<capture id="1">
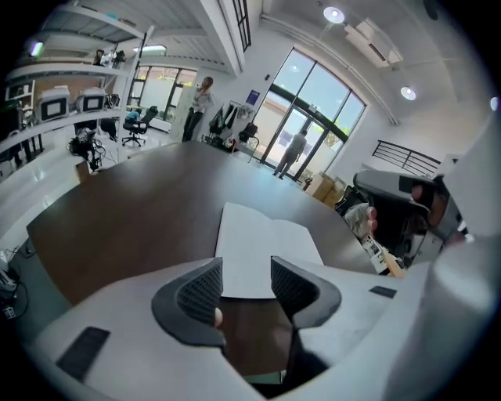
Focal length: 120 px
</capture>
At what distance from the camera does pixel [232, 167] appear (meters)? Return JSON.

{"answer_m": 0.56}

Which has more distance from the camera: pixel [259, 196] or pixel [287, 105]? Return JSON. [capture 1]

{"answer": "pixel [287, 105]"}

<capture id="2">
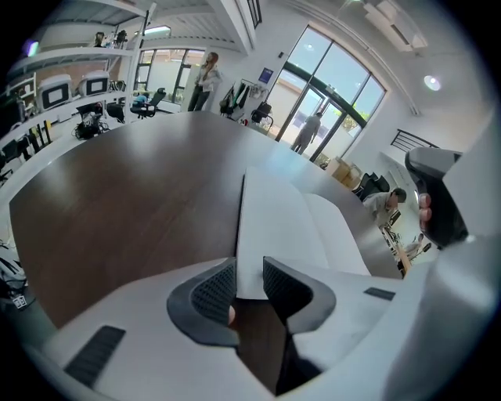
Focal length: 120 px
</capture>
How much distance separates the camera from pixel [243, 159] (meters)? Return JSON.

{"answer_m": 0.30}

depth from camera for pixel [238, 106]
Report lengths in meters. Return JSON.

{"answer_m": 2.87}

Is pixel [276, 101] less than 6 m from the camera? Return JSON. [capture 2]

{"answer": true}

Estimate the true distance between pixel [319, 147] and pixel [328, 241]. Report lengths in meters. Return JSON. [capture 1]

{"answer_m": 4.80}

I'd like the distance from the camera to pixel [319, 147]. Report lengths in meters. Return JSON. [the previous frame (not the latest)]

{"answer_m": 3.94}

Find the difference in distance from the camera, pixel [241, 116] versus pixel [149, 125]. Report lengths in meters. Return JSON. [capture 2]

{"answer_m": 2.85}

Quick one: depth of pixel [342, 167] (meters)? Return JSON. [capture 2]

{"answer_m": 3.10}

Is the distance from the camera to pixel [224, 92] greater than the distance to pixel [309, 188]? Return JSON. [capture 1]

{"answer": false}

